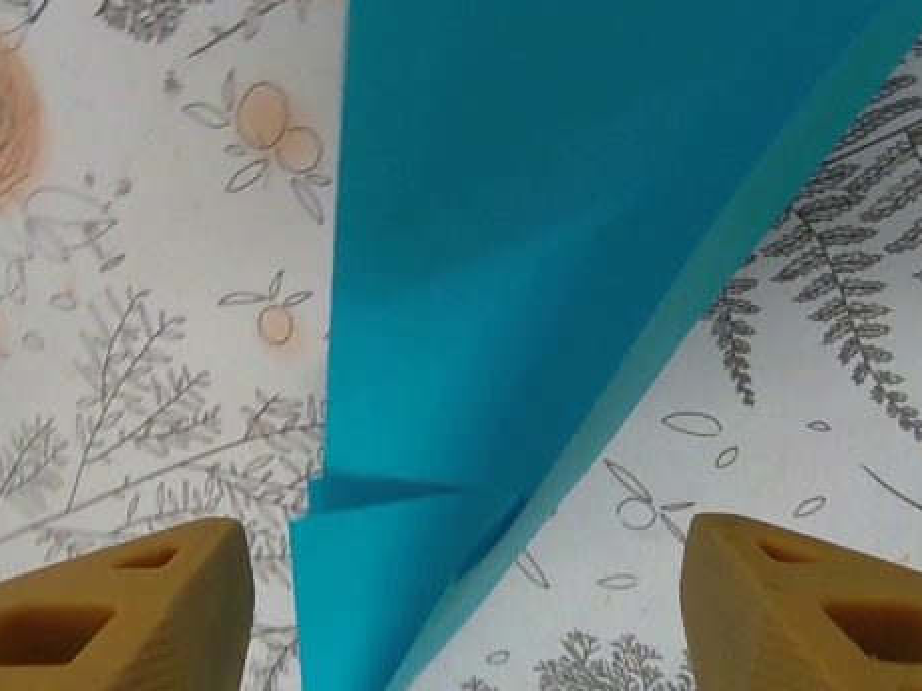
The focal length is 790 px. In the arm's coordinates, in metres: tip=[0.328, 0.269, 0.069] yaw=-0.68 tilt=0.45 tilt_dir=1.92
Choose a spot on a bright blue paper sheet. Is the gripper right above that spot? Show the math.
Bright blue paper sheet: at (603, 73)
Where the gripper would land: (576, 405)
Offset right in the image ≈ 0.003 m
Offset up in the image ≈ 0.057 m
Image right, in the arm's axes = (cos(yaw), sin(yaw)) = (cos(-0.68), sin(-0.68)) = (0.778, -0.629)
Image up, in the arm's axes = (-sin(yaw), cos(yaw)) = (0.629, 0.778)
Move = offset right × image right + offset up × image up = 0.003 × (0.778, -0.629) + 0.057 × (0.629, 0.778) = (0.038, 0.042) m
Goal = tip + move = (0.328, 0.269) + (0.038, 0.042) = (0.366, 0.311) m
Distance to move = √(0.038² + 0.042²) = 0.057 m
Lined up (within 0.02 m)? 0.057 ≥ 0.02, so no
